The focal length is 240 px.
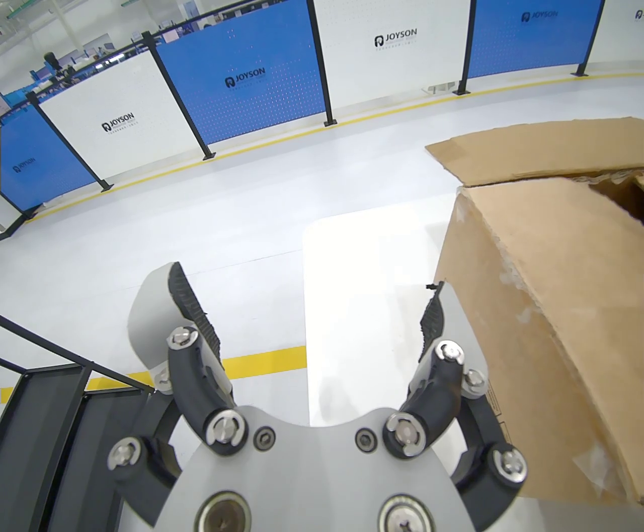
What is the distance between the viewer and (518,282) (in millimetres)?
128

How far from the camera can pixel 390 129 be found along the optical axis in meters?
2.189

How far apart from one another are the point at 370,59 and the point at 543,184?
2869 mm

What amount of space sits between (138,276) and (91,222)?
134.4 centimetres

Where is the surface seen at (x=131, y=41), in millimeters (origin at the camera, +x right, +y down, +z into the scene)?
(-1691, -2143, 2014)

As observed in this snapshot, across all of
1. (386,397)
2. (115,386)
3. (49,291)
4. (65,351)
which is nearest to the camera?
(386,397)

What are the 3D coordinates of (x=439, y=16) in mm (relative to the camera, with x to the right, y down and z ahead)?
(1163, -2347, 2003)

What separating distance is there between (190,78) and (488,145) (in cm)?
289.8

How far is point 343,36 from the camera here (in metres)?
2.078

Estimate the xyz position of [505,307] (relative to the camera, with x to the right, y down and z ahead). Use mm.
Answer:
(117, 21, 141)

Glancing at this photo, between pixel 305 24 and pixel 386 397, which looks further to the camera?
pixel 305 24

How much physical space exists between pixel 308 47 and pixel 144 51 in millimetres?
1480

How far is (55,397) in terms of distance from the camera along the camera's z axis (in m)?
0.805

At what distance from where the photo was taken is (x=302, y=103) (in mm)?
2436

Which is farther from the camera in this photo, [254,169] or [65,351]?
[254,169]

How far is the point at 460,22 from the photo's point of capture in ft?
6.699

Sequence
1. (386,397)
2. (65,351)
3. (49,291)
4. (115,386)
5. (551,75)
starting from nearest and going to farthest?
(386,397)
(65,351)
(115,386)
(49,291)
(551,75)

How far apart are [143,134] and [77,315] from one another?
203.5 centimetres

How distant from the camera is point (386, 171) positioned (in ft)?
5.768

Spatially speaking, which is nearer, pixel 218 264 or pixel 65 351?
pixel 65 351

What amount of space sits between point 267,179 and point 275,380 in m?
1.646

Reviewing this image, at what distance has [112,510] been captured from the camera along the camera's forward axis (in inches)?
32.63

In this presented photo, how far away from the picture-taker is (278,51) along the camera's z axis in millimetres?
2112
